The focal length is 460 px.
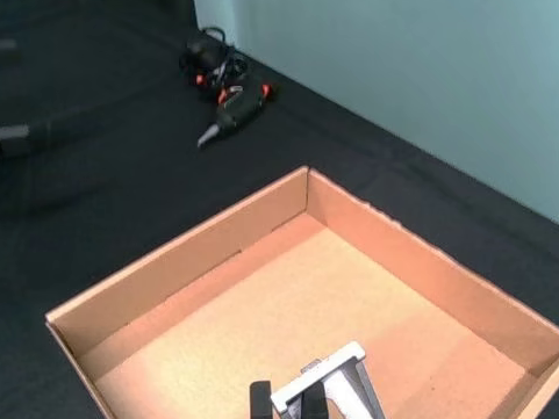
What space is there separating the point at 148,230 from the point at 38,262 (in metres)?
0.081

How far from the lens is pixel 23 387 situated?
249 millimetres

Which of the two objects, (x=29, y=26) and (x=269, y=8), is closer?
(x=29, y=26)

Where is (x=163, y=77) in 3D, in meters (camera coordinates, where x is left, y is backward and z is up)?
(0.134, -0.527, 0.152)

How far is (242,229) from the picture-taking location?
317 millimetres

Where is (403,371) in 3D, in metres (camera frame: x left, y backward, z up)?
(-0.071, -0.262, -0.094)

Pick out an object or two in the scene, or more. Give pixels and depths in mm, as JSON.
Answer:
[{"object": "angle iron", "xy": [337, 389], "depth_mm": 153}, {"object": "box floor", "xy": [230, 349], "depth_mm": 269}]

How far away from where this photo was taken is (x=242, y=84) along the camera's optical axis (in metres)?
0.449

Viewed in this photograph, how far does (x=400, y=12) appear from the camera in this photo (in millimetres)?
704

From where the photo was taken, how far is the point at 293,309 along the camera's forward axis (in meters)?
0.292

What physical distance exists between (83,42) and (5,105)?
0.165m

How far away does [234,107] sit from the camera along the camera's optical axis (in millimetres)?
439

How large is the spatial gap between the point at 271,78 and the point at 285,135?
113 millimetres

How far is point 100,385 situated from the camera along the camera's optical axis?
0.251 m

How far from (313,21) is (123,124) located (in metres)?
0.524

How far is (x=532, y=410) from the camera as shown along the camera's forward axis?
0.684 ft

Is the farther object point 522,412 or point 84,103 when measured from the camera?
point 84,103
